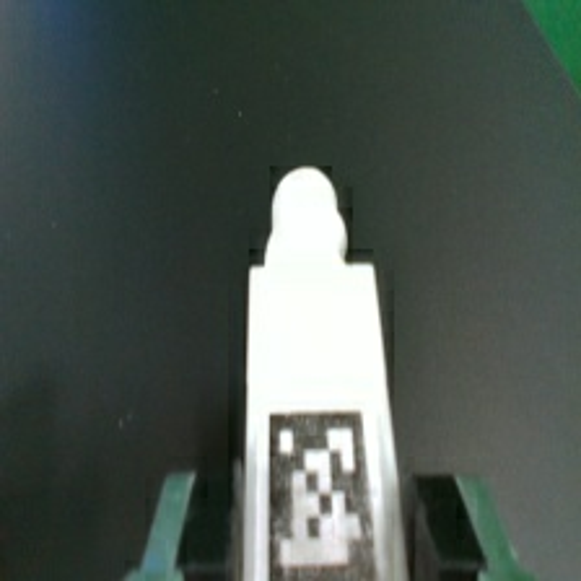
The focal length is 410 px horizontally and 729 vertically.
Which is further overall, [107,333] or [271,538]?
[107,333]

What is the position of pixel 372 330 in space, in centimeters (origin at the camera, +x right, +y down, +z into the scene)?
(1.5, 0.5, 8.1)

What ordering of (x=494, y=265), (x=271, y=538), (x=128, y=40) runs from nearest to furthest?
(x=271, y=538) < (x=494, y=265) < (x=128, y=40)

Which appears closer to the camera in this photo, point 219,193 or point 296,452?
point 296,452

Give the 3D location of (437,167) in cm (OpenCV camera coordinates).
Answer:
(5.5, -2.6, 15.9)

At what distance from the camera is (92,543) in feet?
0.343

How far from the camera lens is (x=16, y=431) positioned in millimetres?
115

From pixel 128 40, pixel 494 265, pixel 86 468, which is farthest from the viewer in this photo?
pixel 128 40

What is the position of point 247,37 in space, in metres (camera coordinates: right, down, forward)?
(-0.021, -0.064, 0.187)

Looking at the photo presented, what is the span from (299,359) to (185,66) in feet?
0.417

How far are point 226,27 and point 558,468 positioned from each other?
0.161 metres

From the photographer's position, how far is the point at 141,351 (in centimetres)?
12.6

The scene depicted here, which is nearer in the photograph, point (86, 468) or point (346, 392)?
point (346, 392)

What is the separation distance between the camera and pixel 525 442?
118 mm

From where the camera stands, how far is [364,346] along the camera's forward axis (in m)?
0.079

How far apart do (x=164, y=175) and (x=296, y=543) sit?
0.108m

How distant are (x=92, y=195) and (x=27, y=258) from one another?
24 mm

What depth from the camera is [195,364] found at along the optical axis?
0.124 m

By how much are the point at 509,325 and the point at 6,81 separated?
0.202 meters

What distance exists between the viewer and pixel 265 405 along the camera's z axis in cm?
7.4

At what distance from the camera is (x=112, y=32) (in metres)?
0.186

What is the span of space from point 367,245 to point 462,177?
4.4 cm

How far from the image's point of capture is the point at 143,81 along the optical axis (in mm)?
174
